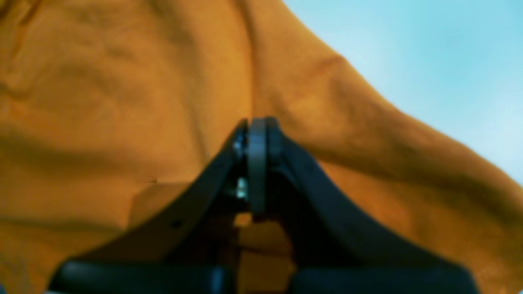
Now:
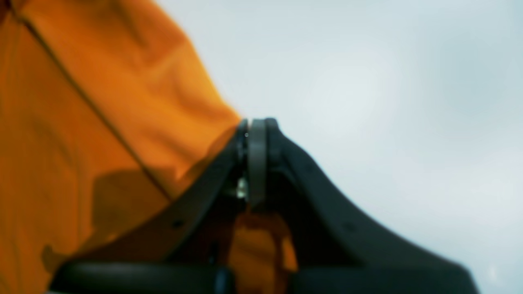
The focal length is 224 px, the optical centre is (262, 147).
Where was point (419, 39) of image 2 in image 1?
out of view
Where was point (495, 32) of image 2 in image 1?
out of view
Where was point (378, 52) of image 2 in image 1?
out of view
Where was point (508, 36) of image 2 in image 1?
out of view
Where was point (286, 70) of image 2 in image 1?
out of view
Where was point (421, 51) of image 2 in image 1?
out of view
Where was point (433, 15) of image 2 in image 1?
out of view
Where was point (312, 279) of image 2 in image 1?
on the gripper
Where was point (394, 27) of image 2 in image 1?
out of view
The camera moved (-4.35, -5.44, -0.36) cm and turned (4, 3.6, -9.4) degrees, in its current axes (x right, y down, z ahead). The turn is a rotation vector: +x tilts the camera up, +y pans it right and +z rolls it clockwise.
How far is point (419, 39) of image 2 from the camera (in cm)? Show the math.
In image 1: out of view, so can't triangulate
Depth ≈ 13.5 cm
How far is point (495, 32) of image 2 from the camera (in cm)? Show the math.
In image 1: out of view, so can't triangulate
Depth ≈ 12.9 cm
